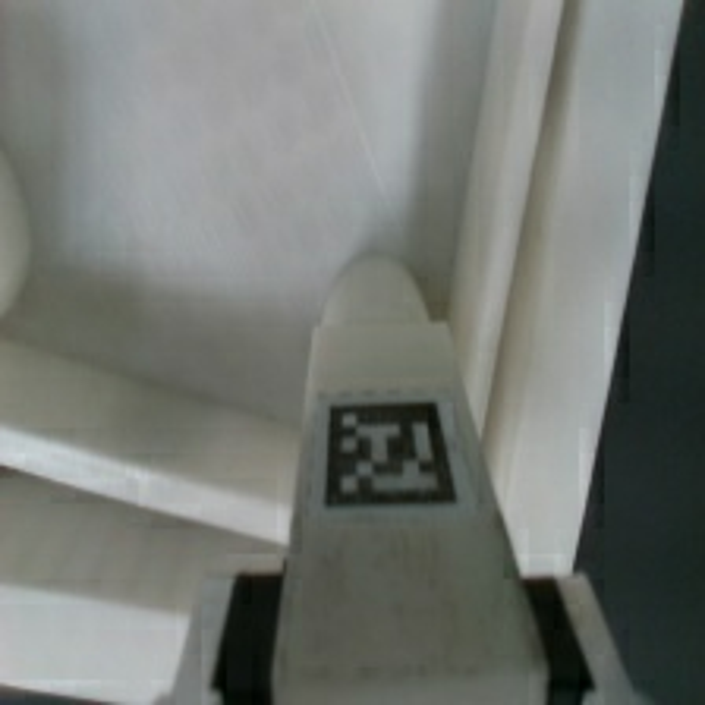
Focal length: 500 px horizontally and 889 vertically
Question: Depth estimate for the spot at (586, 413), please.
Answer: Approx. 122 millimetres.

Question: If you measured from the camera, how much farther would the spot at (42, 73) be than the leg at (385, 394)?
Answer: Approx. 39 millimetres.

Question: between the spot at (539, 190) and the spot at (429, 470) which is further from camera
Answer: The spot at (539, 190).

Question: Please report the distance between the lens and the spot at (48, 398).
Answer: Approx. 135 millimetres.

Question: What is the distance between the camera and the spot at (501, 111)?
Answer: Approx. 116 millimetres.

